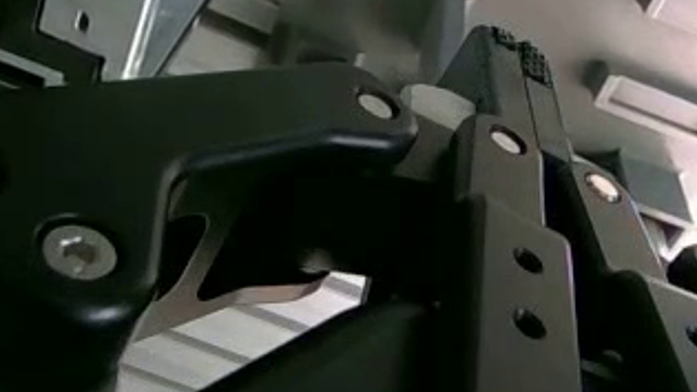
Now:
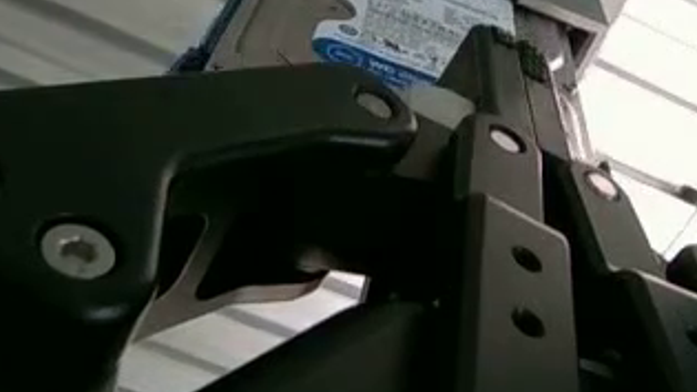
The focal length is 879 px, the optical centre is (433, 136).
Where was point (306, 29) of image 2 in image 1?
hidden
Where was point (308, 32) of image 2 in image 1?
hidden
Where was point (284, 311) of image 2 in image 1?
out of view
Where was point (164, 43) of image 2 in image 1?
hidden
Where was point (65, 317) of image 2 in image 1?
on the gripper
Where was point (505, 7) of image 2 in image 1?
hidden
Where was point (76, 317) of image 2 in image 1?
on the gripper
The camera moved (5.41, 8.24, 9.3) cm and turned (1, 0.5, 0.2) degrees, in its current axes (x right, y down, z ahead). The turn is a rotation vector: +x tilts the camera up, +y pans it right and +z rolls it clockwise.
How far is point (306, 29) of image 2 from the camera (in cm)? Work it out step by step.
Same point in image 1: hidden, so can't triangulate
Estimated depth ≈ 22.7 cm
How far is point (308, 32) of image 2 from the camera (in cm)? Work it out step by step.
Same point in image 1: hidden, so can't triangulate
Estimated depth ≈ 22.7 cm
